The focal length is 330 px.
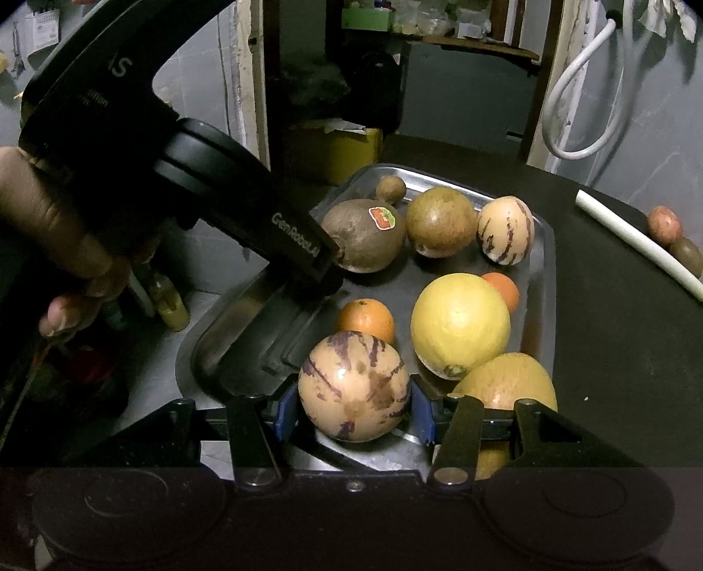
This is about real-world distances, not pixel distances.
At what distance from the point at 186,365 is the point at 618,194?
0.757 meters

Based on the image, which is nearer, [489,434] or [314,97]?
[489,434]

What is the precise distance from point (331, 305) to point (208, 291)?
1159mm

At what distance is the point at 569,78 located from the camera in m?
0.382

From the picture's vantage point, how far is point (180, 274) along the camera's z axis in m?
1.178

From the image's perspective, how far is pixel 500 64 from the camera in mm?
764

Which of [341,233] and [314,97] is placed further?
[314,97]

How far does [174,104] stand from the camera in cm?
66.4

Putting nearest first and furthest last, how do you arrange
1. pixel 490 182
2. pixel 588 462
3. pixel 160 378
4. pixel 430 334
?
pixel 588 462 → pixel 430 334 → pixel 490 182 → pixel 160 378

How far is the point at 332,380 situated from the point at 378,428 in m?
0.026

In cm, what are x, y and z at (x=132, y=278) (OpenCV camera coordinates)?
(-80.8, -8.3, 98.3)

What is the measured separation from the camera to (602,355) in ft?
0.654

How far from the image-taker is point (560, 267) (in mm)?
265

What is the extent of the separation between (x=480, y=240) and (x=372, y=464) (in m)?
0.191

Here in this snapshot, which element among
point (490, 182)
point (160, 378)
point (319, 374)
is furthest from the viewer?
point (160, 378)

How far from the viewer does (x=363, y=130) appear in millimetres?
1442

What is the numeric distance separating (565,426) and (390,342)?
0.115 m

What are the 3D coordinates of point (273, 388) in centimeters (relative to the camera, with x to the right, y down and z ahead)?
(-4.6, 4.9, 17.6)

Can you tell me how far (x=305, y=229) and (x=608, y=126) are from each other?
70.4 cm

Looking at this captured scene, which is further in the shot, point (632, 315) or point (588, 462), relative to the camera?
point (632, 315)

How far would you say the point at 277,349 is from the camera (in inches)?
7.64

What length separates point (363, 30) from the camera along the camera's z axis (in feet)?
4.414

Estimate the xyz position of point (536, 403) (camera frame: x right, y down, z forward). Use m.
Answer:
(0.055, 0.031, 0.085)
